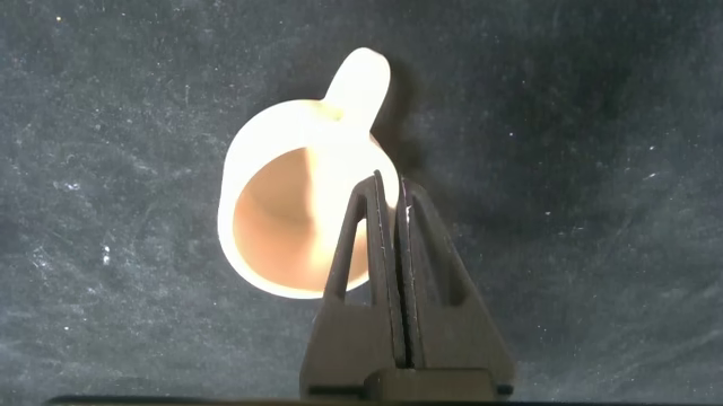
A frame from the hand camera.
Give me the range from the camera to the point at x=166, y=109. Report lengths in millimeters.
Looks like 122 mm.
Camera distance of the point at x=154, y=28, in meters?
I'd say 0.107 m.
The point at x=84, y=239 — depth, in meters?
Around 0.152 m.
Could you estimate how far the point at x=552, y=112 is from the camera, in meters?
I'd estimate 0.125 m.
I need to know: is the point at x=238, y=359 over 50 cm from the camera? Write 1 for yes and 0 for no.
0
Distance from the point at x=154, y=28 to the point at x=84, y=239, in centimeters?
The distance is about 9.7 cm.
